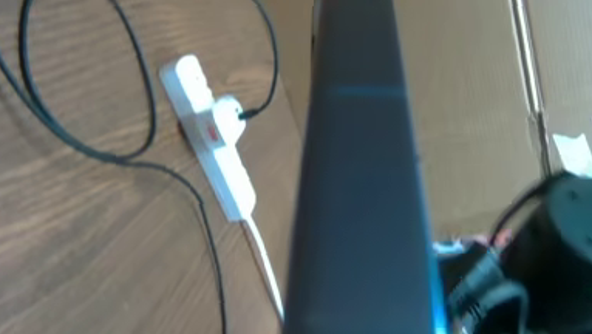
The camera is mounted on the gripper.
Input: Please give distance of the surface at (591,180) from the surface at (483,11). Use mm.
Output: 681
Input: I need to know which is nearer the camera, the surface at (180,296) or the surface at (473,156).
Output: surface at (180,296)
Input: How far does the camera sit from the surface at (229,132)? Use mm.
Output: 582
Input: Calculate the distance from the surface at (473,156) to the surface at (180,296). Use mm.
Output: 630
